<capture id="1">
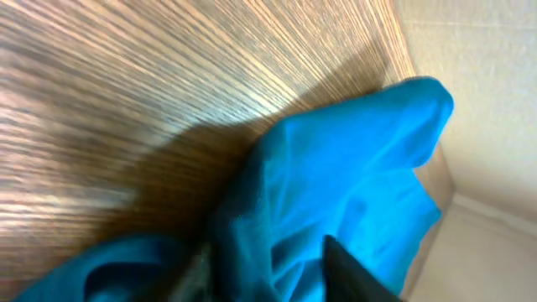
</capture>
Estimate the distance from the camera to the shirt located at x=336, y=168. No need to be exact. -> 16 centimetres
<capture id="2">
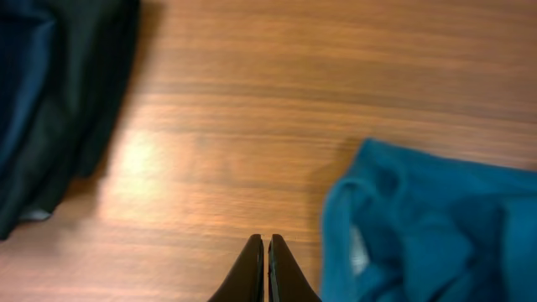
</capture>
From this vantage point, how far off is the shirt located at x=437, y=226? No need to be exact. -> 28 centimetres
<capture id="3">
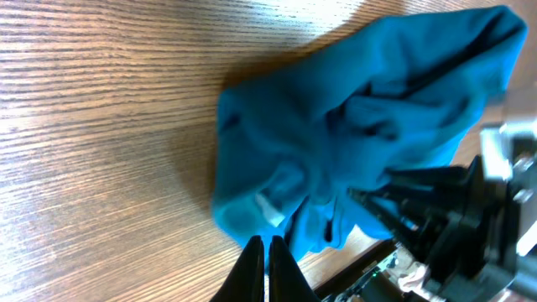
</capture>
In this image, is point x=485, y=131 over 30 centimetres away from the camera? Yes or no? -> No
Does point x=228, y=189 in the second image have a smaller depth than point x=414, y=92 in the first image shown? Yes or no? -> No
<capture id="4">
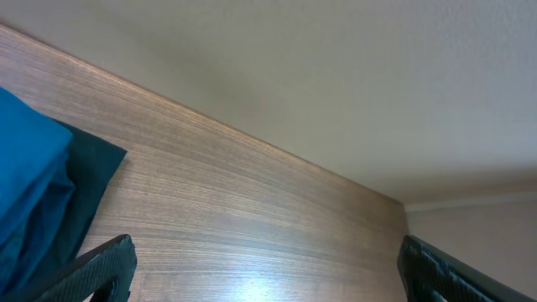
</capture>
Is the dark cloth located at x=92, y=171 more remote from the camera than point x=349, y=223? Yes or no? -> No
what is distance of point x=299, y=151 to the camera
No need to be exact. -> 65 centimetres
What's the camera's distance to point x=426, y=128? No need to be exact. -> 52 centimetres
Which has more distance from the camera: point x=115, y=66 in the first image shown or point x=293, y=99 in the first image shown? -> Point x=293, y=99 in the first image shown
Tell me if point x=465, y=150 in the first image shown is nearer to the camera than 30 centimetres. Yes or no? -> No
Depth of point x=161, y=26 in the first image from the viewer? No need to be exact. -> 9 centimetres
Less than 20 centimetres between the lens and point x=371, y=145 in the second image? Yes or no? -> No
